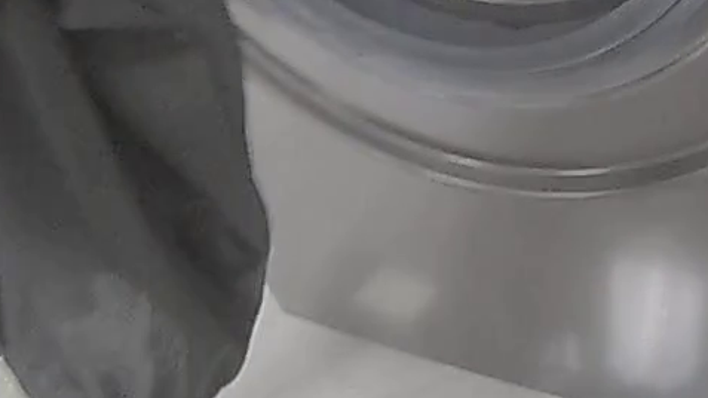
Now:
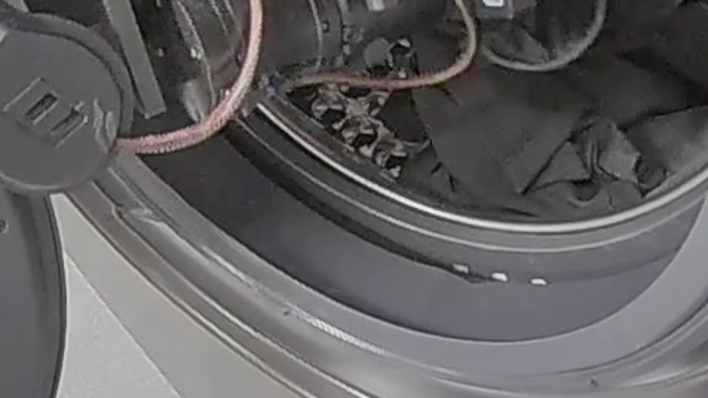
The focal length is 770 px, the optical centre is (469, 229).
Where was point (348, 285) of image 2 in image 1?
[411, 32]
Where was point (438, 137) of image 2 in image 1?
out of view
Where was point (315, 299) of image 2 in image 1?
[384, 41]
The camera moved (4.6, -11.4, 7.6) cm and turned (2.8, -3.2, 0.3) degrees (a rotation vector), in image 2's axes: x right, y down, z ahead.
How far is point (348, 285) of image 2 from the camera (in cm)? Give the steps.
Same point in image 1: (411, 32)
Lens distortion: small
Corrected for the turn = (411, 32) rotated by (-2.8, 3.2, -0.3) degrees = (454, 72)
Shift in y = 72 - 285 = -213 px
Pixels from centre = 72 - 229 = -157 px
Depth = (focal length · move down - pixels from centre · move ahead) / shift = (770 · (-11.4) - (-157) · 7.6) / (-213) = (-8778 - (-1193.2)) / (-213) = -7584.8 / (-213) = 35.6 cm
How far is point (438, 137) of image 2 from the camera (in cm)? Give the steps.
Same point in image 1: out of view, so can't triangulate
Estimated depth ≈ 38.2 cm
